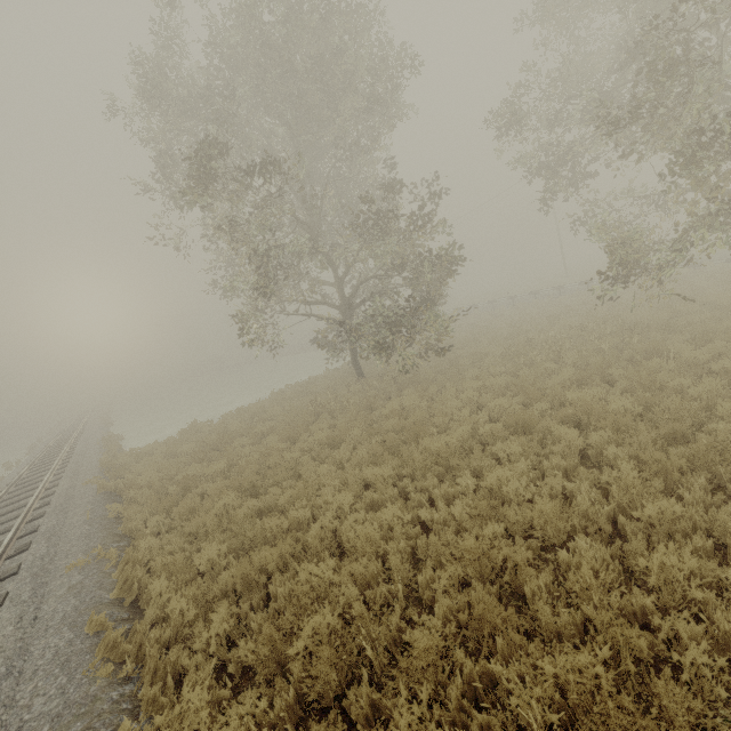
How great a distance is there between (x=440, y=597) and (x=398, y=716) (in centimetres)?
163

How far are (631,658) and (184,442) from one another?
17.4m

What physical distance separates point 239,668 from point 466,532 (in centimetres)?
351

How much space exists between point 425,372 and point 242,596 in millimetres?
10814

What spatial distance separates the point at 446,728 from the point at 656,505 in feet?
11.6

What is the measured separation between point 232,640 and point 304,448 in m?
6.04

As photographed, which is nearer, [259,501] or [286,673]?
[286,673]

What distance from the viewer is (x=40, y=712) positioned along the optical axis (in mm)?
4250

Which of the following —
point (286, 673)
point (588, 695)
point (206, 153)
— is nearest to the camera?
point (588, 695)

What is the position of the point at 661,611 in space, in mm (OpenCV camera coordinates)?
(3074, 2553, 3791)

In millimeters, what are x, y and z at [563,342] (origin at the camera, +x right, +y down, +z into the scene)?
(7120, -841, 13133)

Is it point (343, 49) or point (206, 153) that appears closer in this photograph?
point (206, 153)

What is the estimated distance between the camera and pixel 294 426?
13.8 meters

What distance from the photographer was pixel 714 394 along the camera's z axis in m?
6.97

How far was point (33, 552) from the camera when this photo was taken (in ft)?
28.2

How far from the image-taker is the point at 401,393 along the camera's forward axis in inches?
587

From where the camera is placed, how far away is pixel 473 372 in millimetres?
13633

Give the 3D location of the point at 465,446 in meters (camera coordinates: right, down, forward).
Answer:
(2.30, 1.85, 8.40)

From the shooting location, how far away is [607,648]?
3.13 m

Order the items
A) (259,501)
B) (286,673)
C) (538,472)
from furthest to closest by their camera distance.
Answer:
(259,501), (538,472), (286,673)

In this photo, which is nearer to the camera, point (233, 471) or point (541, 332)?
point (233, 471)

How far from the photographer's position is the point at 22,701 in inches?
176

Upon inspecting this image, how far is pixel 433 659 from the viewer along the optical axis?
3721mm
